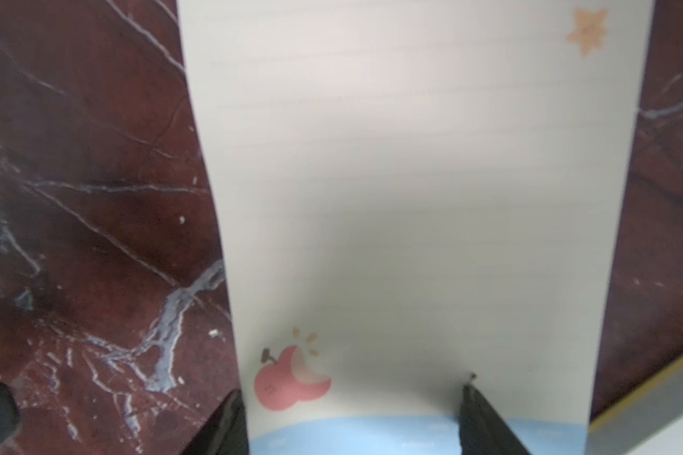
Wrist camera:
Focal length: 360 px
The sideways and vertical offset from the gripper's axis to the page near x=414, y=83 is 1.2 cm right and 7.6 cm up.
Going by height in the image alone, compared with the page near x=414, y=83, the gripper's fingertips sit lower.
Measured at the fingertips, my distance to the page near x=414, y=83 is 7.8 cm.
